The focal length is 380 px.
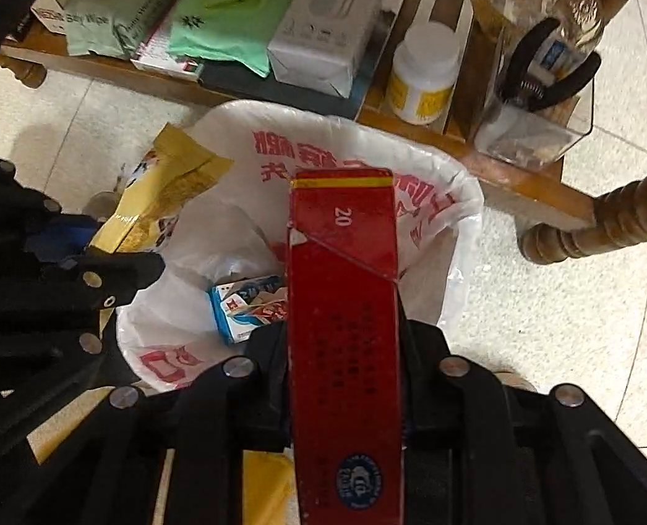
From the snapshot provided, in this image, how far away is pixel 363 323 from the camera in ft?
0.246

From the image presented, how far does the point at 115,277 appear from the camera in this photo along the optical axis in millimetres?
124

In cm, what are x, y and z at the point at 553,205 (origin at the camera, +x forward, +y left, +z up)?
(28.9, -20.3, 4.4)

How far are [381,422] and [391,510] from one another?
0.073 feet

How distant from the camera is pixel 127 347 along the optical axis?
251 millimetres

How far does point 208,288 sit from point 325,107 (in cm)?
20.7

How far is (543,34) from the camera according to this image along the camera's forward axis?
19.1cm

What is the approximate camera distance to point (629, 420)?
42.5 cm

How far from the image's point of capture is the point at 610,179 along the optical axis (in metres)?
0.452

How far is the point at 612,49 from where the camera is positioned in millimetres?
462

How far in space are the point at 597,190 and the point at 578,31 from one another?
10.58 inches

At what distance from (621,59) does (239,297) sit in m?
0.747

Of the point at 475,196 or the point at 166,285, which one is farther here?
the point at 166,285

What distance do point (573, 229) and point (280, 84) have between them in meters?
0.306

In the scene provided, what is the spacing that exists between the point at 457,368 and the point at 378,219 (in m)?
0.037

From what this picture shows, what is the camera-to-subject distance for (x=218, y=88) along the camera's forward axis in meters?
0.305

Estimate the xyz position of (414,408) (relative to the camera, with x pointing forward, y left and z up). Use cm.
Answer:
(7.4, -1.8, -3.1)

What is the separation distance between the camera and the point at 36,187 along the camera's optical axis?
20.26 inches

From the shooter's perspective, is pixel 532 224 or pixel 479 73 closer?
pixel 479 73

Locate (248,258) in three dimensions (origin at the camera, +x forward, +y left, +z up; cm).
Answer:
(40.1, 8.0, 0.3)

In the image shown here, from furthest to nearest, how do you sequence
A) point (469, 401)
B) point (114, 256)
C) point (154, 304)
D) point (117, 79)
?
point (117, 79), point (154, 304), point (114, 256), point (469, 401)

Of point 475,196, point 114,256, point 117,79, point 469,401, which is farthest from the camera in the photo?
point 117,79

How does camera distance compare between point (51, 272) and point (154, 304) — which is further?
point (154, 304)
